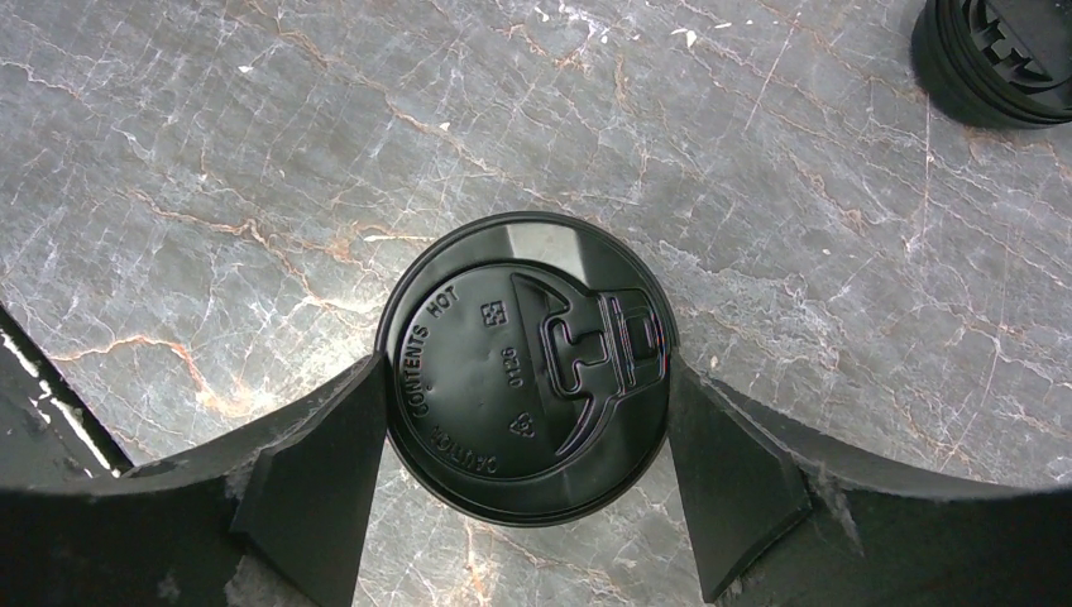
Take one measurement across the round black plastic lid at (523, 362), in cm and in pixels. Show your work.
Real size: about 8.4 cm
Endpoints: (506, 524), (540, 214)
Size in the image = sqrt((540 - 506)^2 + (524 - 214)^2) = 312 px
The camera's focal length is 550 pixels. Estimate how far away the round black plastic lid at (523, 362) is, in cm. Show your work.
Depth = focal length * real size / size in the image = 550 * 8.4 / 312 = 14.8 cm
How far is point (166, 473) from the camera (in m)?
0.072
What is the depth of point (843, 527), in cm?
6.3
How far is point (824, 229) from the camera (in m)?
0.255
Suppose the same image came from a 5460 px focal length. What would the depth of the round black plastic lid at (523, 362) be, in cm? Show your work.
Depth = focal length * real size / size in the image = 5460 * 8.4 / 312 = 147.0 cm
